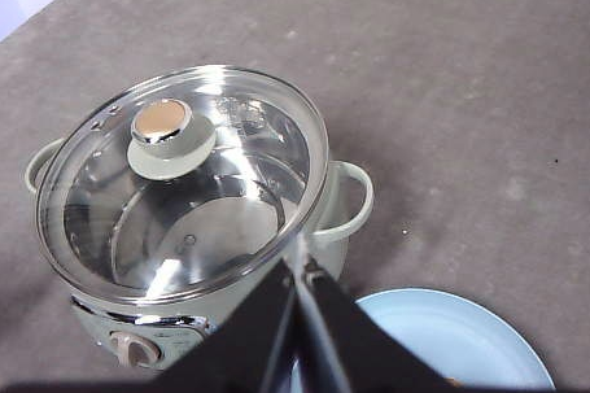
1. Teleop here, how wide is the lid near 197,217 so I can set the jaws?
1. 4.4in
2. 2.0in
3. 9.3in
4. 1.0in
3
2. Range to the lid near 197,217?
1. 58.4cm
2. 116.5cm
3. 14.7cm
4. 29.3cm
1
